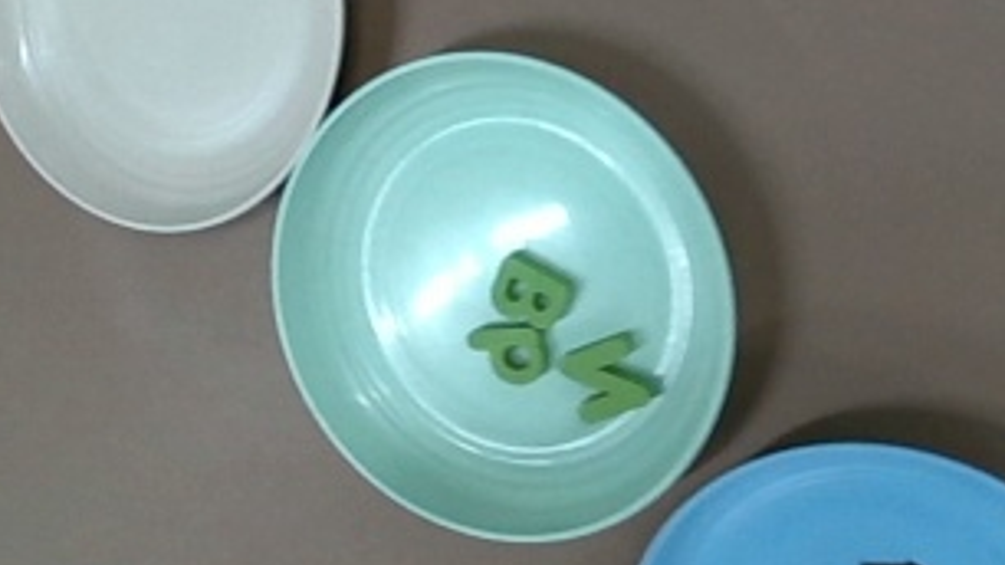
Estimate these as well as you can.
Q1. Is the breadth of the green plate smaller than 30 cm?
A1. yes

